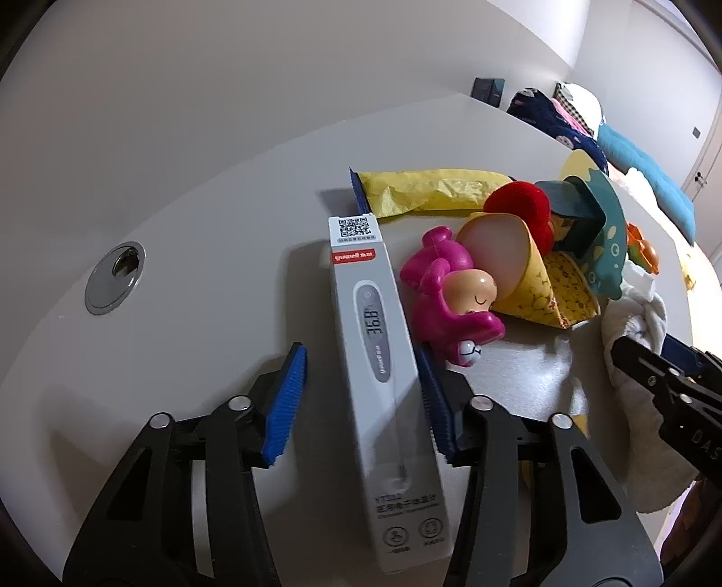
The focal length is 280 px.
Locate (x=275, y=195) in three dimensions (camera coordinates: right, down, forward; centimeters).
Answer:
(-6.4, -6.8, 18.9)

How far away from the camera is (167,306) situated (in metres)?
0.132

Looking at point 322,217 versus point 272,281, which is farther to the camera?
point 322,217

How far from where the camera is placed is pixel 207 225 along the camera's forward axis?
0.170 metres

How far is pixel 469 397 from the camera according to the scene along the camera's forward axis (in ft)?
0.262

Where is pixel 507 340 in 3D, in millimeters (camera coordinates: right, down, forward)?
(78, 28, 134)

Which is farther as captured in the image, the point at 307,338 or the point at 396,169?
the point at 396,169

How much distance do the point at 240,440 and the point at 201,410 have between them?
0.058 meters

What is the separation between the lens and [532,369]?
12.5cm

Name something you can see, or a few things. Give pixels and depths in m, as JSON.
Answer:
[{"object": "grey table", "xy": [203, 270], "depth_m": 0.148}, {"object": "white thermometer box", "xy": [384, 384], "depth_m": 0.093}]

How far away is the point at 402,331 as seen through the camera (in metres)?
0.105

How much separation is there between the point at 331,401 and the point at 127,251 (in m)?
0.184

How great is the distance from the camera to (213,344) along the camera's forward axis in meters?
0.123

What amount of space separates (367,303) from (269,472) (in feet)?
0.275

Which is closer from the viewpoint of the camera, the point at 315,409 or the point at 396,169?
the point at 315,409

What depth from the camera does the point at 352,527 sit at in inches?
3.22

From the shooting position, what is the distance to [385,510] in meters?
0.066

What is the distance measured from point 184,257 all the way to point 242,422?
0.424 feet
